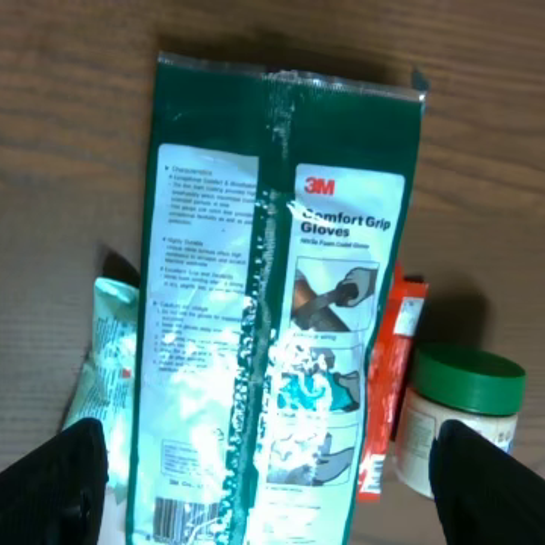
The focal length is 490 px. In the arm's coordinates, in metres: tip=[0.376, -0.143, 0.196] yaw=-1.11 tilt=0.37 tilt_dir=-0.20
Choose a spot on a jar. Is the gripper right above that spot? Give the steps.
Jar: pixel (465, 388)
Going straight down, the gripper lands at: (188, 287)
Offset right in the image ~ 0.154 m
Offset up in the image ~ -0.062 m
Image right, in the arm's axes = (cos(yaw), sin(yaw)) = (cos(-1.11), sin(-1.11)) = (0.445, -0.896)
Image up, in the arm's axes = (-sin(yaw), cos(yaw)) = (0.896, 0.445)
Move = offset right * image right + offset up * image up = 0.154 * (0.445, -0.896) + (-0.062) * (0.896, 0.445) = (0.013, -0.166) m
Target = tip + move = (0.376, -0.143) + (0.013, -0.166) = (0.389, -0.309) m
Length of the move = sqrt(0.013**2 + (-0.166)**2) = 0.167 m
Lined up (within 0.02 m)? 0.167 >= 0.02, so no
